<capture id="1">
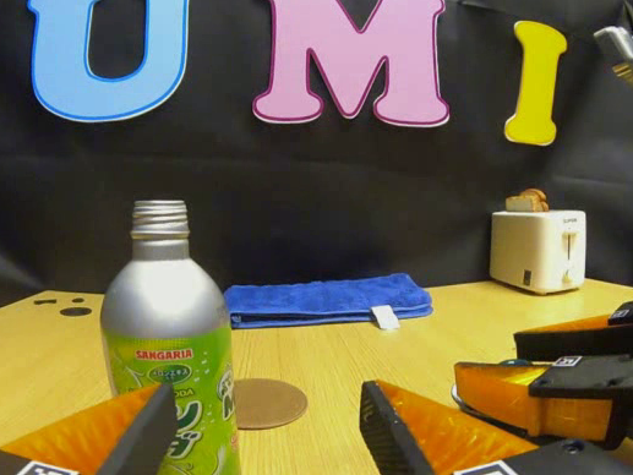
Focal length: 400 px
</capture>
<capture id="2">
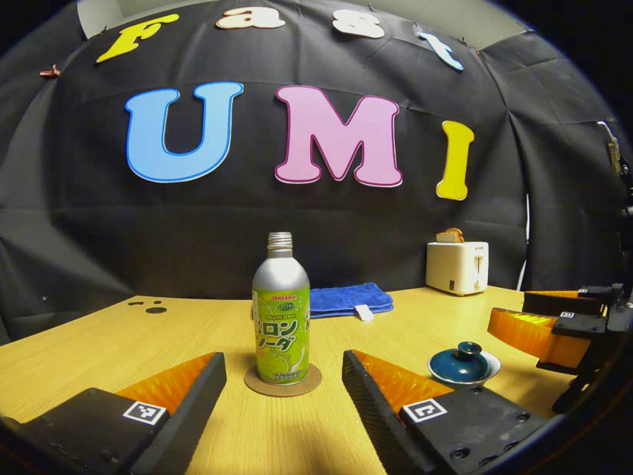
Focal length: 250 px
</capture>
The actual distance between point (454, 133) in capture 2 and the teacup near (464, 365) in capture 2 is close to 81.2 cm.
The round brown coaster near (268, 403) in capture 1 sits 33.7 cm from the camera.
